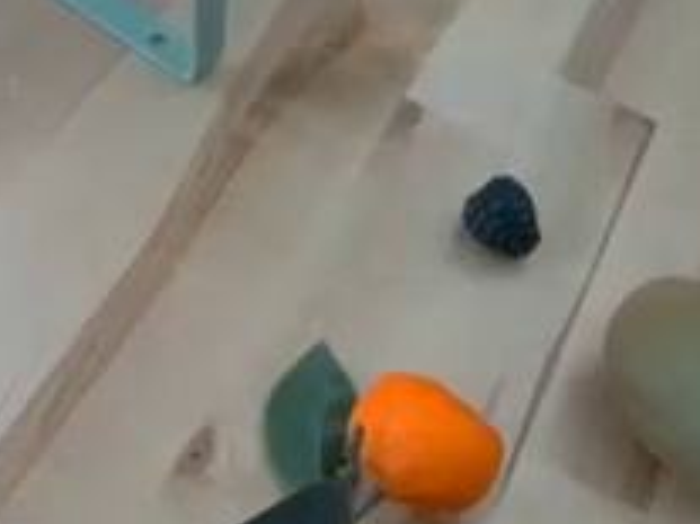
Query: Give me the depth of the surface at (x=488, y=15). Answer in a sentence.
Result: The camera is separated from the surface at (x=488, y=15) by 42.9 cm.
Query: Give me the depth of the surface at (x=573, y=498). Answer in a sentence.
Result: The camera is separated from the surface at (x=573, y=498) by 32.0 cm.
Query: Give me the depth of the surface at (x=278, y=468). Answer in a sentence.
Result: The camera is separated from the surface at (x=278, y=468) by 31.4 cm.
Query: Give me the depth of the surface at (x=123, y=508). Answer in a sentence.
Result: The camera is separated from the surface at (x=123, y=508) by 30.4 cm.
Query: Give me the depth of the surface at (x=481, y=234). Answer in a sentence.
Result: The camera is separated from the surface at (x=481, y=234) by 35.7 cm.
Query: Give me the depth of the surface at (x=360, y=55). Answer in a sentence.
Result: The camera is separated from the surface at (x=360, y=55) by 40.6 cm.
